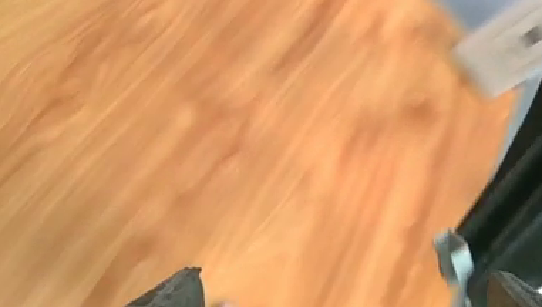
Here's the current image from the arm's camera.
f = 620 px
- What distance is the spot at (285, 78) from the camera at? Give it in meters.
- 0.552 meters
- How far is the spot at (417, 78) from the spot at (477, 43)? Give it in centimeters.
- 8.6 centimeters
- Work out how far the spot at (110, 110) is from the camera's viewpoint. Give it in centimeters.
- 45.5 centimeters
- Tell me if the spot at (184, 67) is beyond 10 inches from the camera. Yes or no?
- Yes
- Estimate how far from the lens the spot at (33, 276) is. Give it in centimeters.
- 38.5 centimeters
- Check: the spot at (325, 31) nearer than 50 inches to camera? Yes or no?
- Yes
